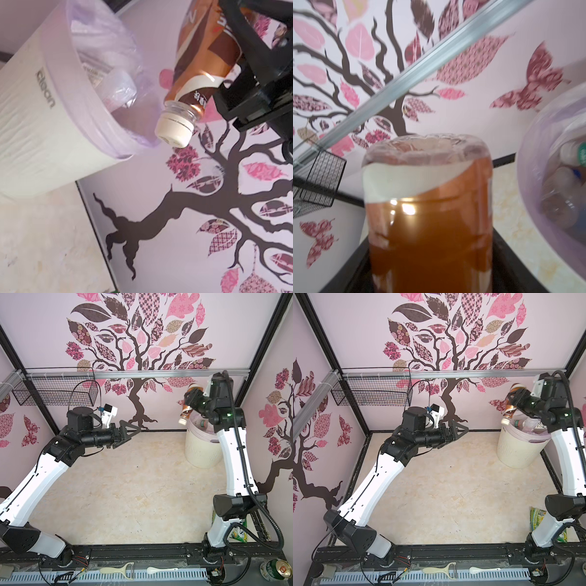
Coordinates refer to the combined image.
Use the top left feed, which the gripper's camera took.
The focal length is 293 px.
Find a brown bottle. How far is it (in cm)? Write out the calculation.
Pixel: (199, 44)
Edges: (179, 31), (239, 56)
Apparent span = √((239 − 179)² + (56 − 31)²) = 65 px
True span ≈ 6.2 cm
Depth = focal length × true span ÷ apparent span = 293 × 6.2 ÷ 65 = 27.9 cm
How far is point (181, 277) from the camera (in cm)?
75.6
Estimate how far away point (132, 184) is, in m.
0.778
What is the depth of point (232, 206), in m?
0.667
